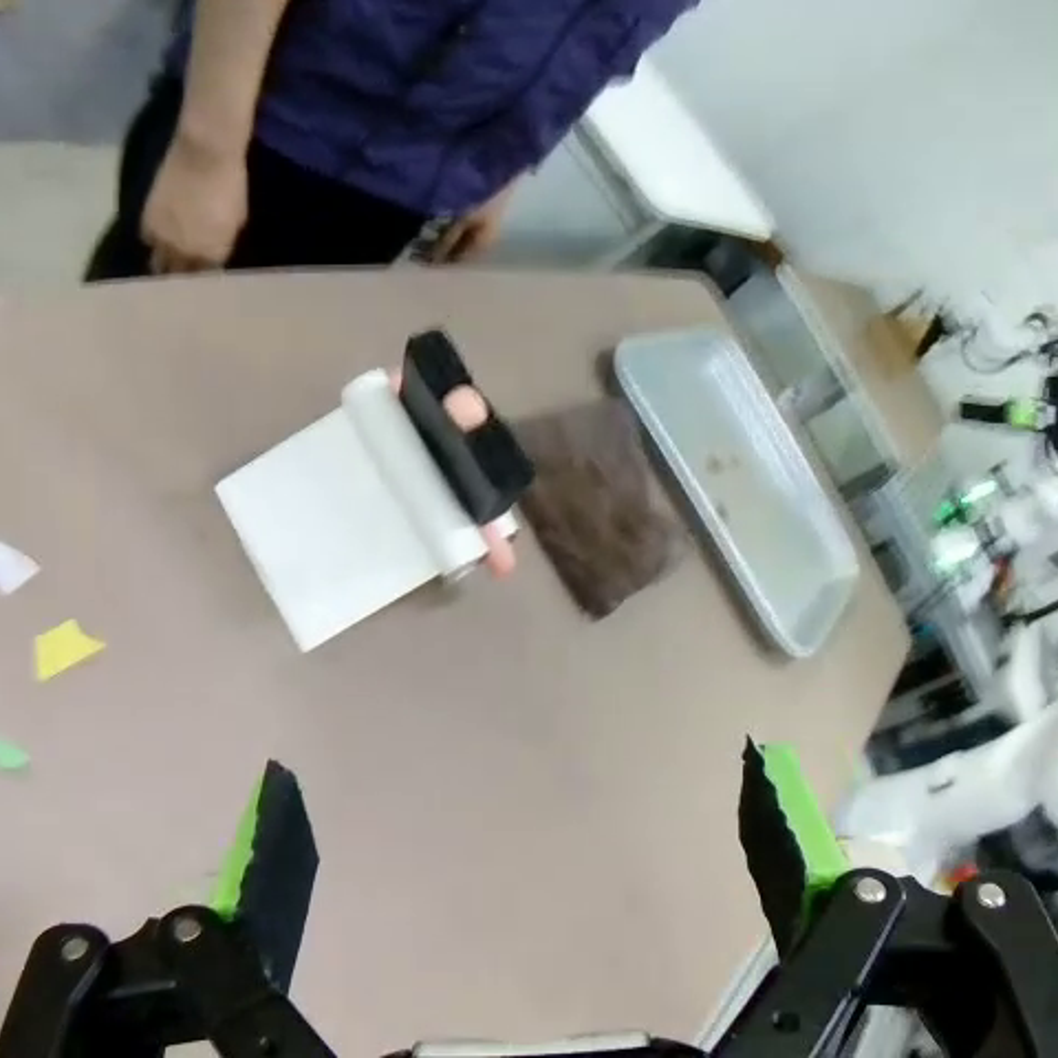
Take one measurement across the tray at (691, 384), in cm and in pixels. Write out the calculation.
True size ≈ 37.4 cm
Edge pixels: (663, 334), (833, 628)
Size in pixels = √((833 - 663)² + (628 - 334)²) = 340 px
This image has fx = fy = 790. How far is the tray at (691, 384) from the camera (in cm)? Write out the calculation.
Distance from the camera = focal length · true size / size in pixels = 790 · 37.4 / 340 = 86.9 cm
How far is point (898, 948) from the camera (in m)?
0.09
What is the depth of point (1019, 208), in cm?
290.1
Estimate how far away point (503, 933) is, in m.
0.41
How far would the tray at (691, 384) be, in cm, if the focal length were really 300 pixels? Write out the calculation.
Distance from the camera = focal length · true size / size in pixels = 300 · 37.4 / 340 = 33.0 cm
